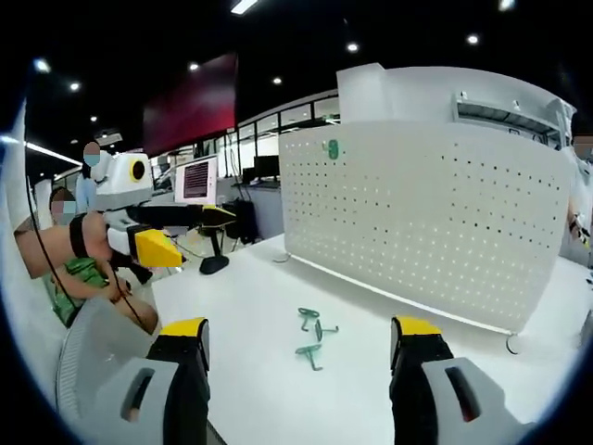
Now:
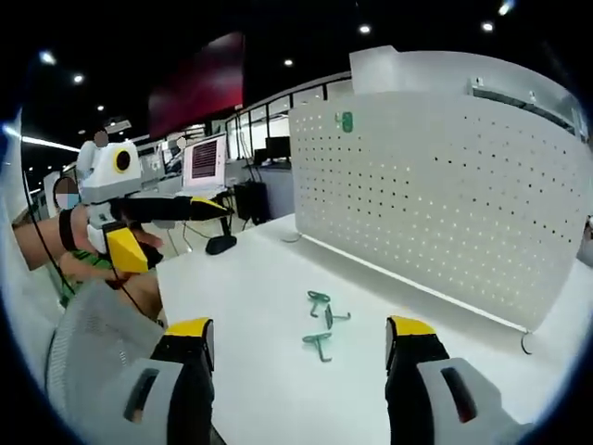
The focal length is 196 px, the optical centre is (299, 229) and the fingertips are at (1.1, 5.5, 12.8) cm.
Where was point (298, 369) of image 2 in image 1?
[292, 378]
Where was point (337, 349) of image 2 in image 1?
[328, 359]
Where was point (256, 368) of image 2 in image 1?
[253, 378]
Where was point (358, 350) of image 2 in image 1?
[346, 359]
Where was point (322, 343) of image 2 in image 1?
[313, 353]
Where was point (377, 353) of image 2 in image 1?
[367, 361]
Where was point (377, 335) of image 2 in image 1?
[365, 344]
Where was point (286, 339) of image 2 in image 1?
[280, 352]
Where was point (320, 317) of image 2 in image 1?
[310, 331]
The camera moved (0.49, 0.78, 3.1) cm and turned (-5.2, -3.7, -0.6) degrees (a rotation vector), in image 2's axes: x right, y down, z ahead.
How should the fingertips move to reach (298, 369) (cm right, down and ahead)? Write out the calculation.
Match in image 1: (292, 378)
Lens distortion: too large to triangulate
Estimated depth ≈ 21.8 cm
Right of the camera ≈ -0.1 cm
Down from the camera ≈ 19.1 cm
From the fingertips = (right, down, depth) − fingertips = (-0.1, 19.1, 21.8) − (1.1, 5.5, 12.8) = (-1.2, 13.6, 9.0) cm
Would the fingertips close on that exact spot? no
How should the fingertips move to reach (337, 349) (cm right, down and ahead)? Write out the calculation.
Match in image 1: (328, 359)
Lens distortion: too large to triangulate
Estimated depth ≈ 24.5 cm
Right of the camera ≈ 5.6 cm
Down from the camera ≈ 17.7 cm
From the fingertips = (right, down, depth) − fingertips = (5.6, 17.7, 24.5) − (1.1, 5.5, 12.8) = (4.5, 12.2, 11.7) cm
Would the fingertips close on that exact spot? no
